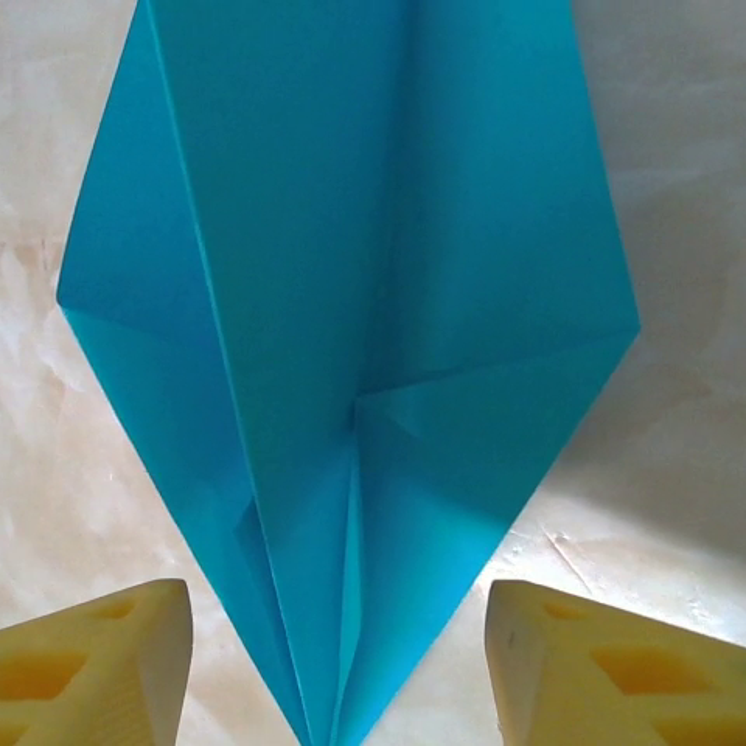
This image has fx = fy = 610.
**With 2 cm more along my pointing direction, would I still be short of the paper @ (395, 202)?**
yes

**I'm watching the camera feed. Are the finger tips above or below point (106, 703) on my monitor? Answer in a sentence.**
The finger tips appear above point (106, 703) in the shot.

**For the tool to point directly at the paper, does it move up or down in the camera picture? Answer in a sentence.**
In the camera picture, the vertical way to aim at the paper is up.

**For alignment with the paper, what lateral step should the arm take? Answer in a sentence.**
The TCP must translate sideways to align with the paper, by 0.9 cm to the right.

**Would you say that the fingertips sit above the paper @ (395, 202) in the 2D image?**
No.

